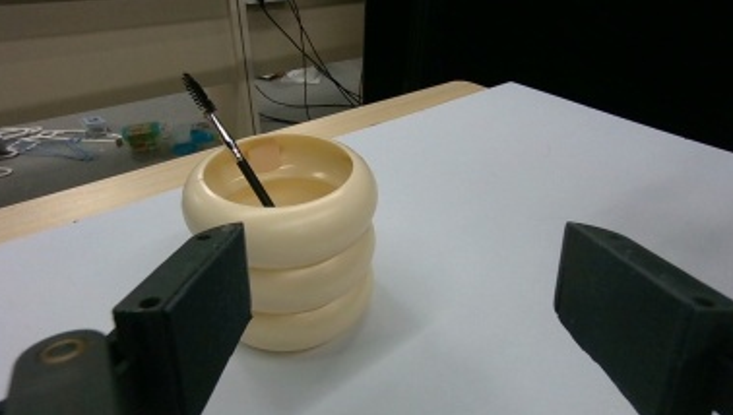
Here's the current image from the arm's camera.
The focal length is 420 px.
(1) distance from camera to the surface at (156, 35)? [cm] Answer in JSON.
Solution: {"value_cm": 141.5}
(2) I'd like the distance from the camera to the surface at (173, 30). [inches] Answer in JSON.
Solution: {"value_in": 56.6}
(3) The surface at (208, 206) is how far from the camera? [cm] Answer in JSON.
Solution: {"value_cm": 19.7}
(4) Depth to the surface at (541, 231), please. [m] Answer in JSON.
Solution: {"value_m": 0.348}
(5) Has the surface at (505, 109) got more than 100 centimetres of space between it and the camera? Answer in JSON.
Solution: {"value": false}
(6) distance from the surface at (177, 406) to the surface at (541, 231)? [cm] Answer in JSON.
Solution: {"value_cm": 33.2}
